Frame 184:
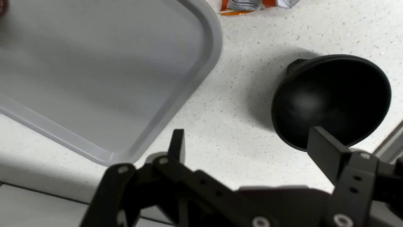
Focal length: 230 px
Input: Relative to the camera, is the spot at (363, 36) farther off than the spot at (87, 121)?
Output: no
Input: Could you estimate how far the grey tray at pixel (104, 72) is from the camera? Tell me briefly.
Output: Around 312 mm.
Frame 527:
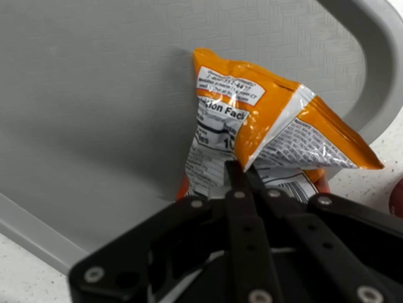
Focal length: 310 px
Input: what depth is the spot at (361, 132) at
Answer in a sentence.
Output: It's 208 mm away.
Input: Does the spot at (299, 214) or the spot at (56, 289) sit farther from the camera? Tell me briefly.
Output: The spot at (56, 289).
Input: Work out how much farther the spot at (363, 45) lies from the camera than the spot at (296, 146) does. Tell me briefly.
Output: 39 mm behind.
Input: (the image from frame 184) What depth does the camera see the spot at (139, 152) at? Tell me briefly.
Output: Somewhere near 363 mm.
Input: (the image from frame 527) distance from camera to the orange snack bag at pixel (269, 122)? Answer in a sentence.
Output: It's 158 mm away.
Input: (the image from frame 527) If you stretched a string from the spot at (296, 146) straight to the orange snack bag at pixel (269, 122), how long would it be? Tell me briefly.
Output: Looks like 20 mm.
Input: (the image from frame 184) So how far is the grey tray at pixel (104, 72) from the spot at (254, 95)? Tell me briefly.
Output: About 207 mm.
